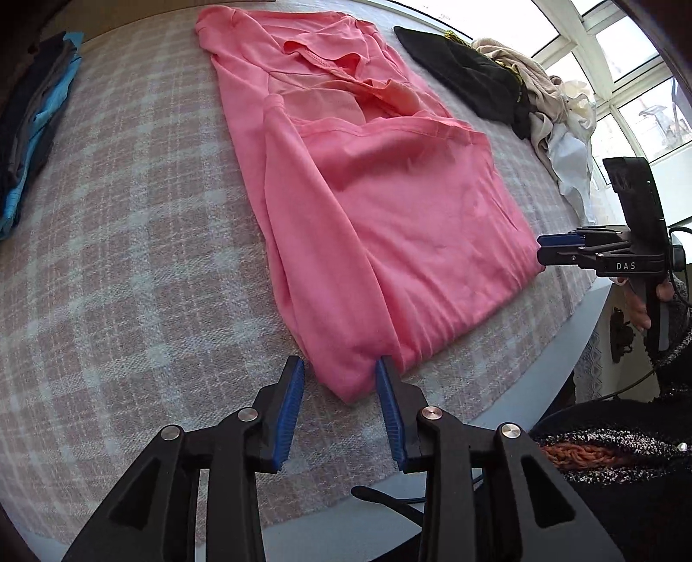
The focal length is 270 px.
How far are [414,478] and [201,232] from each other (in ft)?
0.631

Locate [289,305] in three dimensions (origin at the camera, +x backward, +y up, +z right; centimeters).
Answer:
(-12.9, -0.7, -2.6)

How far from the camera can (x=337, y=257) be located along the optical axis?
0.124 m

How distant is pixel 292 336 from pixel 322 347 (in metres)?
0.019

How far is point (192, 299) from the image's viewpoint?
0.384 feet

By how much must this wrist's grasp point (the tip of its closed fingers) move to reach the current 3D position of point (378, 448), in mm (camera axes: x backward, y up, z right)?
(-2, -56, 21)

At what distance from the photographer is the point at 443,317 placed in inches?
5.89

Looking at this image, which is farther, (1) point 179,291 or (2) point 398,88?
(2) point 398,88

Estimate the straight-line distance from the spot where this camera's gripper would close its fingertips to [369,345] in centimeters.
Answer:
1.8

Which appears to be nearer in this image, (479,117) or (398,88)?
(398,88)

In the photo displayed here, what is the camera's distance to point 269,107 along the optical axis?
0.127 metres

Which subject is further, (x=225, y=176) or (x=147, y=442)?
(x=225, y=176)

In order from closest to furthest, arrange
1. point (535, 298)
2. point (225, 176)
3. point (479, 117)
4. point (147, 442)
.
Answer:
point (147, 442) → point (225, 176) → point (535, 298) → point (479, 117)

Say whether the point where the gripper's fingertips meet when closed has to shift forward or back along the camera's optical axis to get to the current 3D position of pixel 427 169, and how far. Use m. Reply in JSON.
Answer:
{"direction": "forward", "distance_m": 0.042}

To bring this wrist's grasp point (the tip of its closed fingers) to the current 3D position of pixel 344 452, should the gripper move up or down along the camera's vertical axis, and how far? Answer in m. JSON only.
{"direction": "down", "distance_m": 0.053}

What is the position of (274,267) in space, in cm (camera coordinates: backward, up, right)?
(-13.1, 1.2, -3.4)

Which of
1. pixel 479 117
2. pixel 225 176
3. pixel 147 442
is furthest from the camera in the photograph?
pixel 479 117

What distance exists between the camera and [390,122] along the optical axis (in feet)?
0.511

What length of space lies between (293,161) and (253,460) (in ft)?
0.432

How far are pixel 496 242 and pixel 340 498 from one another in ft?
0.693

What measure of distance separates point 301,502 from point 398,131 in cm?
23.6

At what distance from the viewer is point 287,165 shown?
12.5cm

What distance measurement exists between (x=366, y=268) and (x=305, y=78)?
16.6 cm

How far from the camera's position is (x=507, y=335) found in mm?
190

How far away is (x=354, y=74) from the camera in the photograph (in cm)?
17.8

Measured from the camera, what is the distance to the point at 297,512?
108 millimetres

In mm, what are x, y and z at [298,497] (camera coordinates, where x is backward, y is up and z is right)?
(-111, -112, -24)
